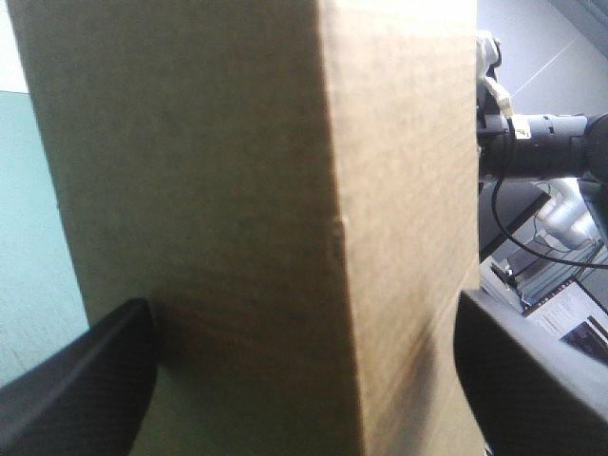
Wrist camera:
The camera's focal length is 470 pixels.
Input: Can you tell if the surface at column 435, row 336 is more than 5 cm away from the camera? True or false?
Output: True.
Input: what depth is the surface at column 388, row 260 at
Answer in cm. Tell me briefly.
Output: Maybe 9.5 cm.
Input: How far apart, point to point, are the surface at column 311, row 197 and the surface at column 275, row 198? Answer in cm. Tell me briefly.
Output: About 0.8 cm apart.
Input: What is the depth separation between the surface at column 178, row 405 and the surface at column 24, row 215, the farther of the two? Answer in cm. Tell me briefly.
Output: The surface at column 24, row 215 is 38.6 cm farther back.
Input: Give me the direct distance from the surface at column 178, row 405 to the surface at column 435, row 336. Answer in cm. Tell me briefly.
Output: 6.9 cm or so.
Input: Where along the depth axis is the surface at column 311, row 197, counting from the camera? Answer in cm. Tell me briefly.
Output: Its depth is about 8.0 cm.
